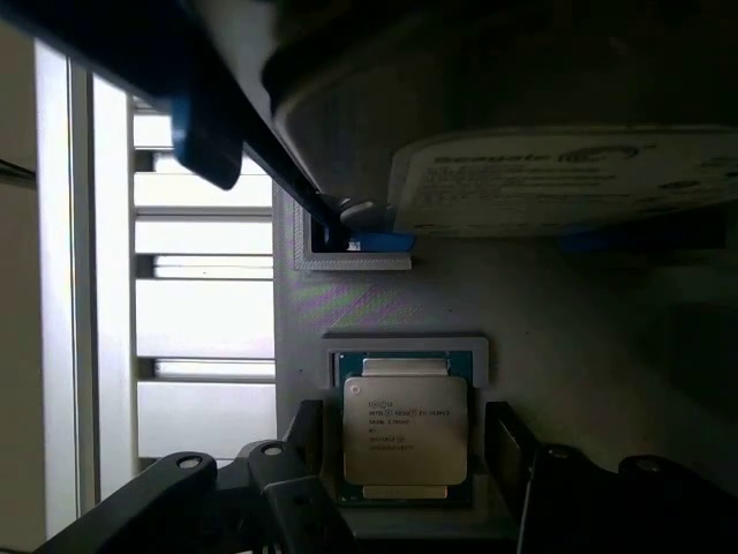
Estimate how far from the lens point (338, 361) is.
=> 15.3 centimetres
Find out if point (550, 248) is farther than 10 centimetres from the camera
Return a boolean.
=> true
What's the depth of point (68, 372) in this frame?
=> 17.1 centimetres
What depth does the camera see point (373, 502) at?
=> 15.4 centimetres
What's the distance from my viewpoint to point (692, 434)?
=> 16.1 centimetres
